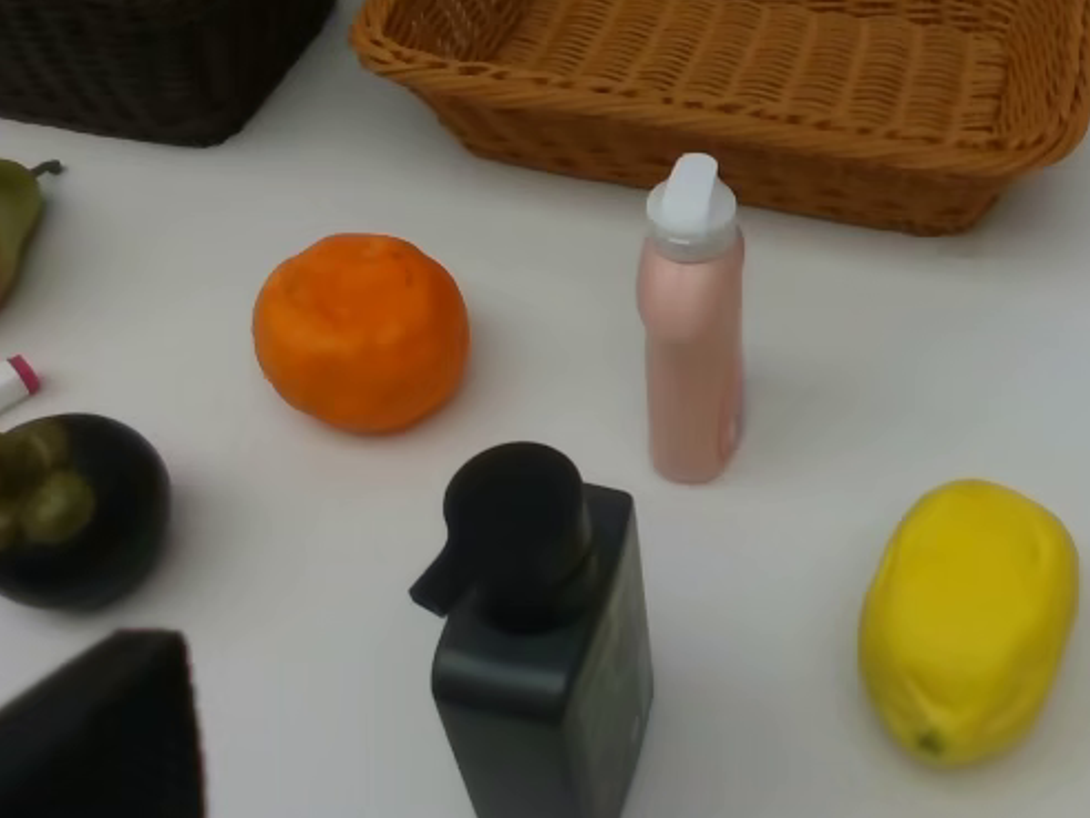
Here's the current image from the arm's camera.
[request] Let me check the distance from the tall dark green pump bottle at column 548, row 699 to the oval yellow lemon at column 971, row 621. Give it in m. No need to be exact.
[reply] It's about 0.13 m.
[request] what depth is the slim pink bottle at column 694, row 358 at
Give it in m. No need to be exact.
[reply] Approximately 0.42 m.
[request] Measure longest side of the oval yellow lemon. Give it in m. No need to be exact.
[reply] It's about 0.08 m long.
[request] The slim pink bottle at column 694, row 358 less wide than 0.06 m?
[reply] Yes.
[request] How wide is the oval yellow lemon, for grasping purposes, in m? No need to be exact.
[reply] 0.06 m, roughly.
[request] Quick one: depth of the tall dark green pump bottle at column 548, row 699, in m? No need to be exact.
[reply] Estimated at 0.30 m.
